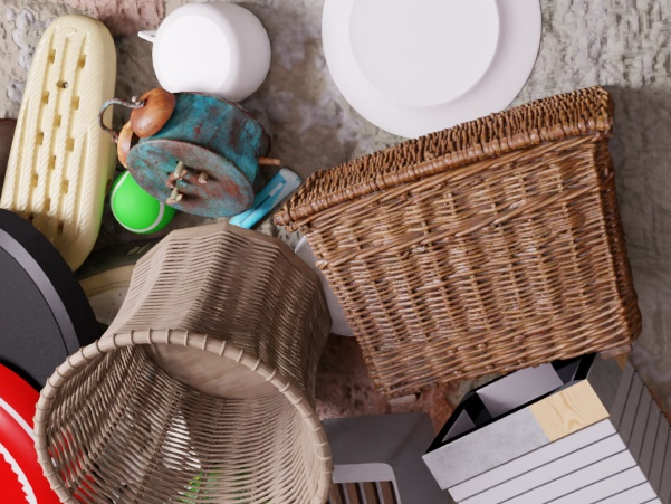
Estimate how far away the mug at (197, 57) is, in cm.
92.1
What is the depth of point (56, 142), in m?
0.957
